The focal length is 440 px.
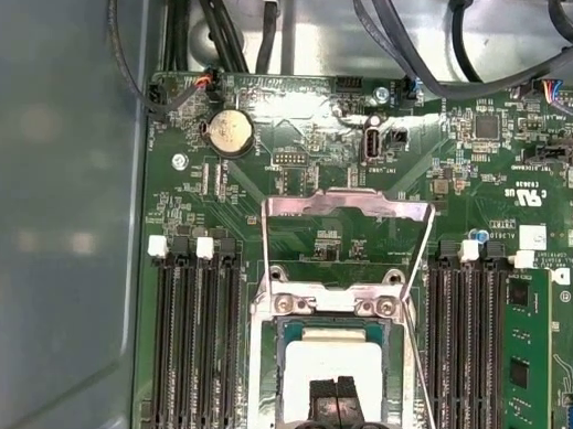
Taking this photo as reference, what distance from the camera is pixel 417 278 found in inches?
7.94

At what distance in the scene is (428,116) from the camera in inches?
8.20

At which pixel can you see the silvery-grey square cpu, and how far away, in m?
(333, 361), 0.191 m

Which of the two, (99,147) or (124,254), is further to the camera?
(124,254)

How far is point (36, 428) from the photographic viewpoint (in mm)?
133

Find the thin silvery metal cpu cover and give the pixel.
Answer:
(345, 205)

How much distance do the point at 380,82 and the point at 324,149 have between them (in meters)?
0.043

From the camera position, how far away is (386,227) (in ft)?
0.668

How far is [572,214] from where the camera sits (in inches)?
7.96

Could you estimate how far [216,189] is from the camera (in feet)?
0.681

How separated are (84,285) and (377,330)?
0.121 meters

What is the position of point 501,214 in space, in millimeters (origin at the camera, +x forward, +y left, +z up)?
(203, -103, 0)

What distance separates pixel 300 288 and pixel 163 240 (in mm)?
63

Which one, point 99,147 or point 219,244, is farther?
point 219,244

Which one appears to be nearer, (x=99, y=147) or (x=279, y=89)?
(x=99, y=147)

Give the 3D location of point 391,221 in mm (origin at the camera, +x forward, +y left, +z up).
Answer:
(204, -49, -3)

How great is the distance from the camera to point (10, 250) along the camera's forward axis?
0.391 ft

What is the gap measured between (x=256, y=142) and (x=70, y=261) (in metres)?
0.097

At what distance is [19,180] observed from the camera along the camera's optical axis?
0.122m
